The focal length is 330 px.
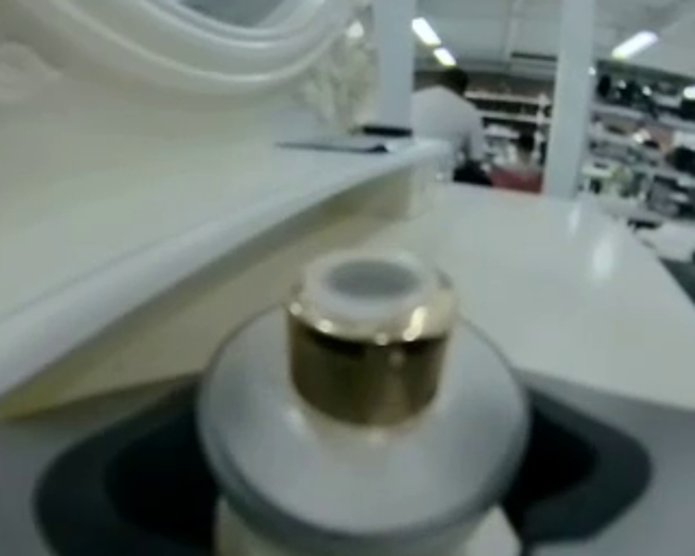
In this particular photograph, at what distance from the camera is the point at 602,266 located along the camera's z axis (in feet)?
0.940

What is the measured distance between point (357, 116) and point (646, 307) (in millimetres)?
396

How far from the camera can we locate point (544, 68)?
318.9 centimetres

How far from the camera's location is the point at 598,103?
199.5cm

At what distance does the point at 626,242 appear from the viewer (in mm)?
347

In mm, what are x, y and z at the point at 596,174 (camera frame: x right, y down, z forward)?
(2092, -780, 2250)

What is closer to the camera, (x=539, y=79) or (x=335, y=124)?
(x=335, y=124)

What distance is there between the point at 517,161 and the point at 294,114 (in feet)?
9.432

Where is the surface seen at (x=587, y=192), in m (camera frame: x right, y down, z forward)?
(2.168, -0.690, 2.482)

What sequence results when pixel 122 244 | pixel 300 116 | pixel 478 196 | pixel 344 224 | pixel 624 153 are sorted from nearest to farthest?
pixel 122 244 < pixel 300 116 < pixel 344 224 < pixel 478 196 < pixel 624 153

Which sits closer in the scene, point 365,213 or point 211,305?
point 211,305

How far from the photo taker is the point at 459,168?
1.530m

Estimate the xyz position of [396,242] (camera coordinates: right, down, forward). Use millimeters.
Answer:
(50, -36, 330)

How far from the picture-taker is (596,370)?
163 mm

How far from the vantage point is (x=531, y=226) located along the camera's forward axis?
1.287 feet

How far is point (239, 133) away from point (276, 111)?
0.054m

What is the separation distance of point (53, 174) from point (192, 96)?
0.103 meters

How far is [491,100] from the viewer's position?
355.8 cm

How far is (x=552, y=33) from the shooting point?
2.728 meters

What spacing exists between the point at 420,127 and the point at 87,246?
1.534 m

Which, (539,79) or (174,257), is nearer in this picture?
(174,257)

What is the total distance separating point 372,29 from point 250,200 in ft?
1.373

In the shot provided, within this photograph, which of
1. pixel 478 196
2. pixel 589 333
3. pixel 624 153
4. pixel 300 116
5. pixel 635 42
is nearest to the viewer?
pixel 589 333
